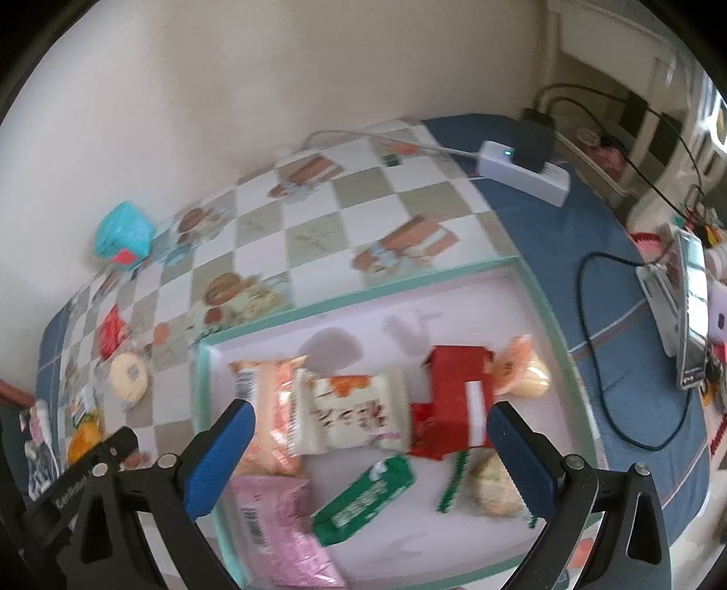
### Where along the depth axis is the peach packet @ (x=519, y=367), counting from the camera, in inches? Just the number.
6.5

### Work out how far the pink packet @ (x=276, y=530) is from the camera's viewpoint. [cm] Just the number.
14.1

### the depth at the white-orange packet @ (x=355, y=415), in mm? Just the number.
186

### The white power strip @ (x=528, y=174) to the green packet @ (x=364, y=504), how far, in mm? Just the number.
352

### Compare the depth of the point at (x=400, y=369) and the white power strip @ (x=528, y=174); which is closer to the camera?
point at (x=400, y=369)

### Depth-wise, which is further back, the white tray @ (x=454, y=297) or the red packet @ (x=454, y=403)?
white tray

